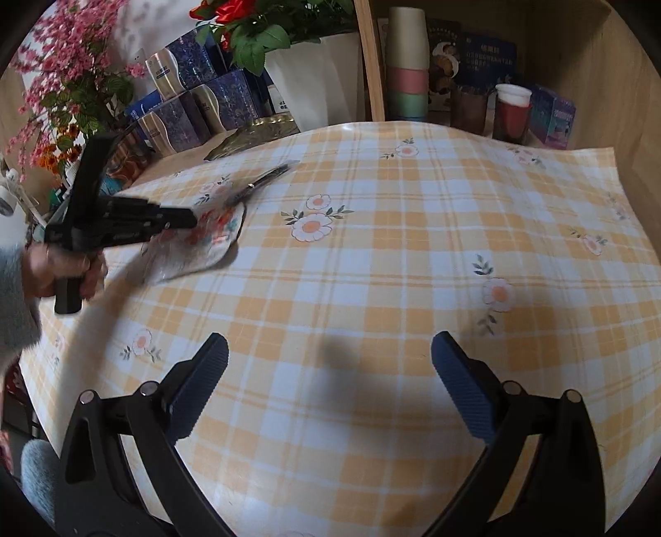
<question>I'd like the distance from the camera to pixel (501,132).</question>
<answer>32.2 cm</answer>
<question>hey which is further back, pixel (339,271) or pixel (360,417)</question>
<answer>pixel (339,271)</answer>
<question>the depth at pixel (231,199)?</question>
<answer>29.6 cm</answer>
<question>From the camera's point of view, is pixel (455,144) or pixel (471,231) farther away?</question>
<answer>pixel (455,144)</answer>
<question>Compute the depth of pixel (363,313) in camera coordinates.</question>
<answer>17.8 cm</answer>
